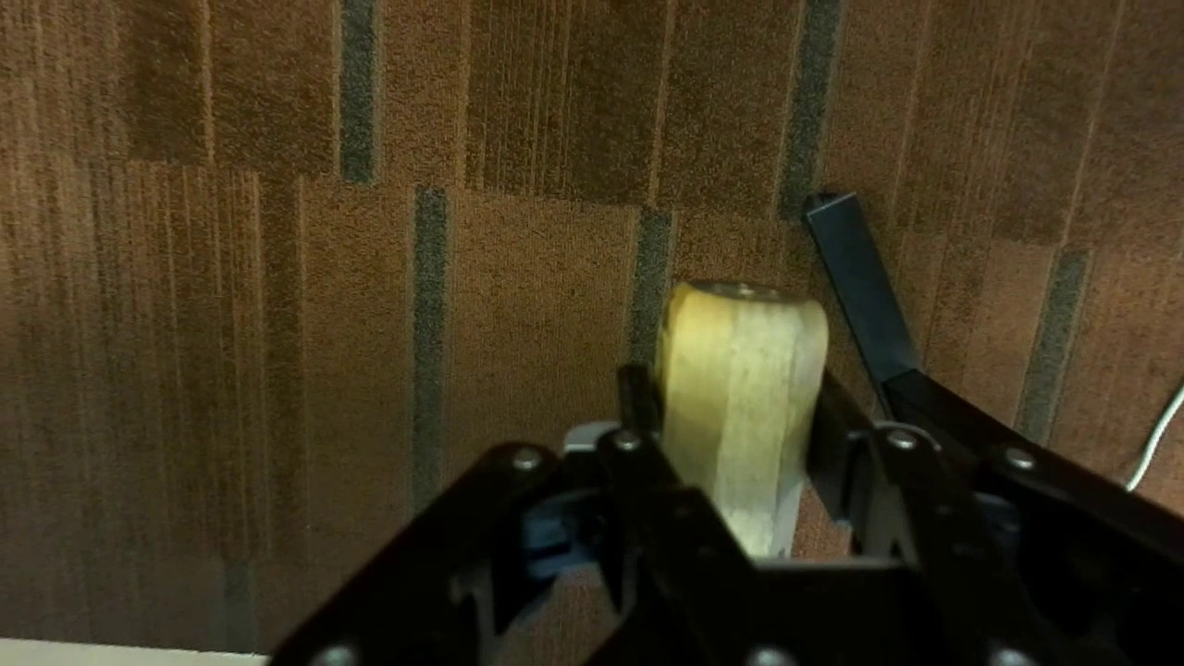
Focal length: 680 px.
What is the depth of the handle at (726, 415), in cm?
14.5
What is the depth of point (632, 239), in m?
1.011
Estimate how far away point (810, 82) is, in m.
0.959
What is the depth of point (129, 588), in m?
1.165
